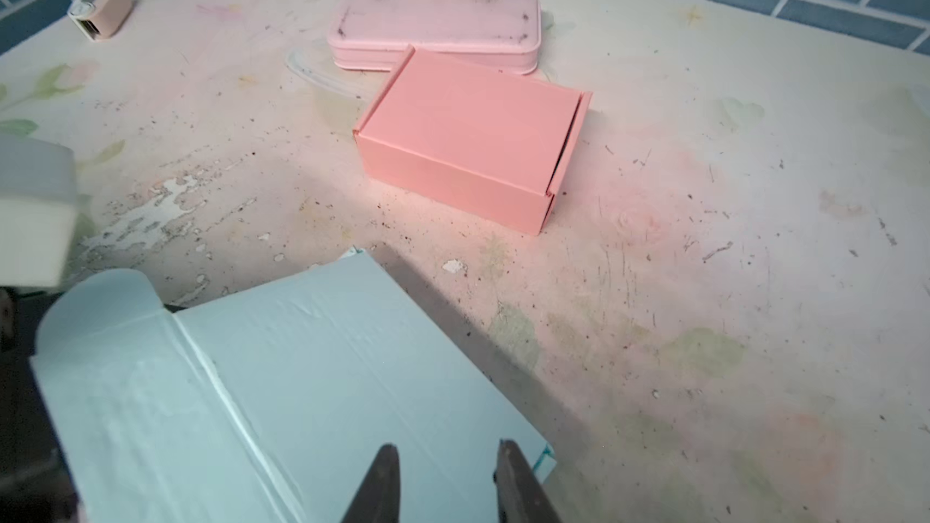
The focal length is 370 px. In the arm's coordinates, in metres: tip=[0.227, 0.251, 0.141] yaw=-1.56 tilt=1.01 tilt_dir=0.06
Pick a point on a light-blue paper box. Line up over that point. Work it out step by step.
Light-blue paper box: pixel (224, 410)
Spot straight below the gripper: (451, 472)
Offset right in the picture ≈ -0.082 m
Offset up in the picture ≈ 0.018 m
Picture right, in the arm's axes = (cos(yaw), sin(yaw)) = (cos(-1.56), sin(-1.56)) = (0.011, -1.000)
Picture up, in the arm's axes = (-sin(yaw), cos(yaw)) = (1.000, 0.011)
Move = offset right × picture right + offset up × picture up = -0.082 × (0.011, -1.000) + 0.018 × (1.000, 0.011) = (0.017, 0.082) m
Target = tip + move = (0.227, 0.251) + (0.017, 0.082) = (0.244, 0.333) m
Distance to move = √(0.017² + 0.082²) = 0.084 m
Lined up before the move (within 0.02 m)? 0.084 ≥ 0.02, so no
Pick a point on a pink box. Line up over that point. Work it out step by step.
Pink box: pixel (464, 133)
Spot straight below the gripper: (451, 472)
Offset right in the picture ≈ 0.013 m
Offset up in the picture ≈ 0.201 m
Picture right, in the arm's axes = (cos(yaw), sin(yaw)) = (cos(-1.56), sin(-1.56)) = (0.011, -1.000)
Picture up, in the arm's axes = (-sin(yaw), cos(yaw)) = (1.000, 0.011)
Move = offset right × picture right + offset up × picture up = 0.013 × (0.011, -1.000) + 0.201 × (1.000, 0.011) = (0.201, -0.011) m
Target = tip + move = (0.227, 0.251) + (0.201, -0.011) = (0.428, 0.240) m
Distance to move = √(0.201² + (-0.011)²) = 0.201 m
Lined up before the move (within 0.02 m)? 0.201 ≥ 0.02, so no
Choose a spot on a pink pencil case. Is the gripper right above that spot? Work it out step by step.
Pink pencil case: pixel (475, 24)
Spot straight below the gripper: (451, 472)
Offset right in the picture ≈ 0.029 m
Offset up in the picture ≈ 0.346 m
Picture right, in the arm's axes = (cos(yaw), sin(yaw)) = (cos(-1.56), sin(-1.56)) = (0.011, -1.000)
Picture up, in the arm's axes = (-sin(yaw), cos(yaw)) = (1.000, 0.011)
Move = offset right × picture right + offset up × picture up = 0.029 × (0.011, -1.000) + 0.346 × (1.000, 0.011) = (0.346, -0.025) m
Target = tip + move = (0.227, 0.251) + (0.346, -0.025) = (0.573, 0.226) m
Distance to move = √(0.346² + (-0.025)²) = 0.347 m
Lined up (within 0.02 m)? 0.347 ≥ 0.02, so no
